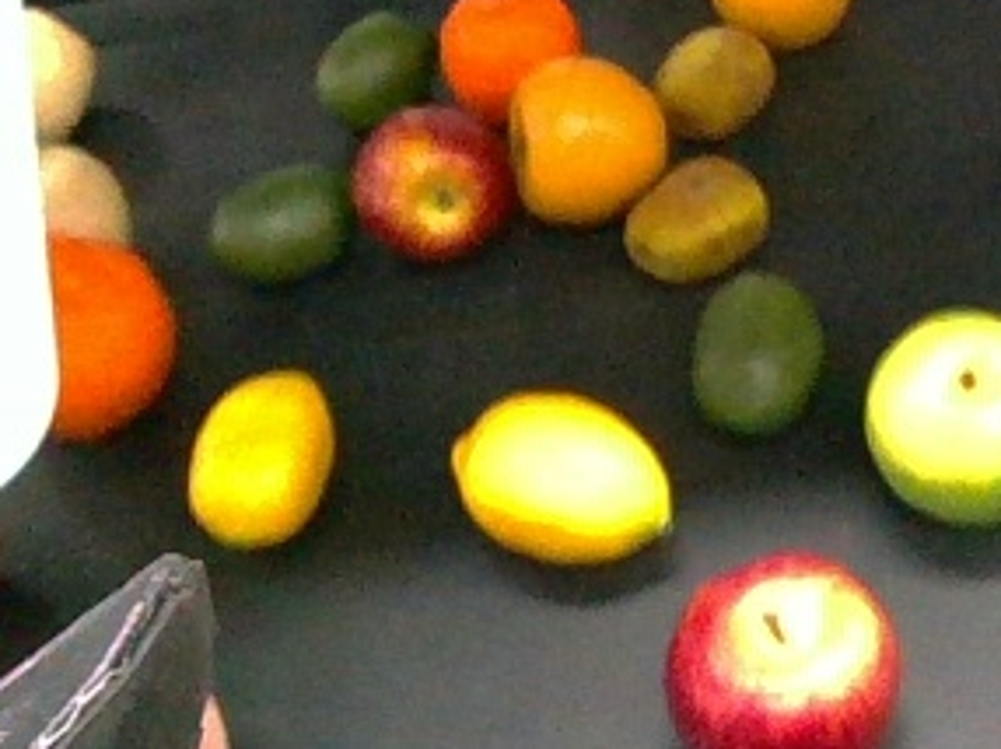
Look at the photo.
If the red apple seen at column 785, row 670 were nudged slightly leftward in the image, would it get farther sideways from the lemon seen at column 558, row 481?
no
Pulling a string tight with the red apple seen at column 785, row 670 as the anchor and the lemon seen at column 558, row 481 as the far end, which way does it stretch in the image, left or right?
left
Ranking the objects by how close they appear to the image's bottom edge, closest first, does the red apple seen at column 785, row 670 rank above the lemon seen at column 558, row 481?
yes
